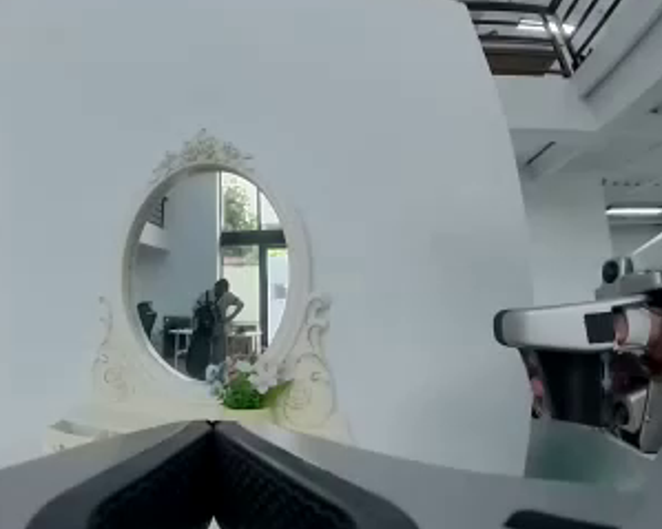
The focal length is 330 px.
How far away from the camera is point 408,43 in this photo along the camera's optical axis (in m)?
0.92

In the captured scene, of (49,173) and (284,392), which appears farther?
(49,173)

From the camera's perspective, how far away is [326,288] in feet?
2.67

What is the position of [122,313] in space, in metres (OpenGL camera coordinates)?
(-0.551, -0.139, -0.775)

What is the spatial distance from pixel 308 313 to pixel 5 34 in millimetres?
2079

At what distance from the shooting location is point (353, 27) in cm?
92.2

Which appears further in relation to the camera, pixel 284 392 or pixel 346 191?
pixel 346 191

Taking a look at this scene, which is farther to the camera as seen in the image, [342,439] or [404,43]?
[404,43]

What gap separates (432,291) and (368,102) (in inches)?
20.25

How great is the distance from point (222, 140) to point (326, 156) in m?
0.29

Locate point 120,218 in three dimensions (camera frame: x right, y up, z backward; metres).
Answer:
(-0.602, 0.139, -0.832)

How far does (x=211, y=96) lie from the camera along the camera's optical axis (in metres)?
0.88

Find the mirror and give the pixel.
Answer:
(213, 268)

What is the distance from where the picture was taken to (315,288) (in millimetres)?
813

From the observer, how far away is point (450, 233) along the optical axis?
33.27 inches

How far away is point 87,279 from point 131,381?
1.122ft

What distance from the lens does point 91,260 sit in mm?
818

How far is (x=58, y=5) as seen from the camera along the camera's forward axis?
97.7 centimetres
